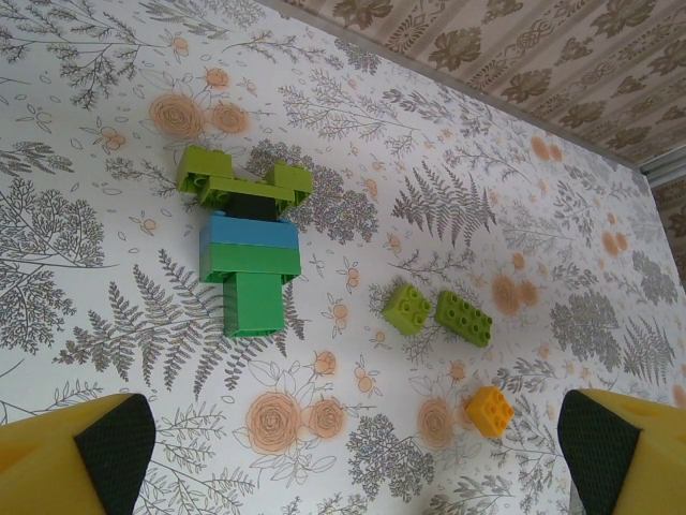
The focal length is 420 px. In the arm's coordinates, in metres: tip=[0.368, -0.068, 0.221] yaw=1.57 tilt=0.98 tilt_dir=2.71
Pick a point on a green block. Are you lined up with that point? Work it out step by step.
Green block: pixel (248, 249)
Spot straight below the gripper: (179, 429)
Error right in the image ≈ 0.022 m
Error up in the image ≈ 0.112 m
Image right, in the arm's axes = (cos(yaw), sin(yaw)) = (cos(1.57), sin(1.57)) = (0.001, 1.000)
Image up, in the arm's axes = (-sin(yaw), cos(yaw)) = (-1.000, 0.001)
Move = error right × image right + error up × image up = 0.022 × (0.001, 1.000) + 0.112 × (-1.000, 0.001) = (-0.112, 0.022) m
Target = tip + move = (0.368, -0.068) + (-0.112, 0.022) = (0.256, -0.046) m
Distance to move = √((-0.112)² + 0.022²) = 0.114 m
Lined up (within 0.02 m)? 0.114 ≥ 0.02, so no
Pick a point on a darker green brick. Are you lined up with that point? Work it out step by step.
Darker green brick: pixel (463, 318)
Spot straight below the gripper: (179, 429)
Error right in the image ≈ 0.240 m
Error up in the image ≈ 0.097 m
Image right, in the arm's axes = (cos(yaw), sin(yaw)) = (cos(1.57), sin(1.57)) = (0.001, 1.000)
Image up, in the arm's axes = (-sin(yaw), cos(yaw)) = (-1.000, 0.001)
Move = error right × image right + error up × image up = 0.240 × (0.001, 1.000) + 0.097 × (-1.000, 0.001) = (-0.097, 0.240) m
Target = tip + move = (0.368, -0.068) + (-0.097, 0.240) = (0.271, 0.172) m
Distance to move = √((-0.097)² + 0.240²) = 0.259 m
Lined up (within 0.02 m)? 0.259 ≥ 0.02, so no
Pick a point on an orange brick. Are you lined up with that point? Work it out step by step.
Orange brick: pixel (489, 410)
Spot straight below the gripper: (179, 429)
Error right in the image ≈ 0.252 m
Error up in the image ≈ 0.015 m
Image right, in the arm's axes = (cos(yaw), sin(yaw)) = (cos(1.57), sin(1.57)) = (0.001, 1.000)
Image up, in the arm's axes = (-sin(yaw), cos(yaw)) = (-1.000, 0.001)
Move = error right × image right + error up × image up = 0.252 × (0.001, 1.000) + 0.015 × (-1.000, 0.001) = (-0.015, 0.252) m
Target = tip + move = (0.368, -0.068) + (-0.015, 0.252) = (0.353, 0.184) m
Distance to move = √((-0.015)² + 0.252²) = 0.252 m
Lined up (within 0.02 m)? 0.252 ≥ 0.02, so no
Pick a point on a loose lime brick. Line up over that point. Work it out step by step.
Loose lime brick: pixel (407, 308)
Spot straight below the gripper: (179, 429)
Error right in the image ≈ 0.168 m
Error up in the image ≈ 0.095 m
Image right, in the arm's axes = (cos(yaw), sin(yaw)) = (cos(1.57), sin(1.57)) = (0.001, 1.000)
Image up, in the arm's axes = (-sin(yaw), cos(yaw)) = (-1.000, 0.001)
Move = error right × image right + error up × image up = 0.168 × (0.001, 1.000) + 0.095 × (-1.000, 0.001) = (-0.095, 0.168) m
Target = tip + move = (0.368, -0.068) + (-0.095, 0.168) = (0.273, 0.100) m
Distance to move = √((-0.095)² + 0.168²) = 0.193 m
Lined up already (within 0.02 m)? 0.193 ≥ 0.02, so no
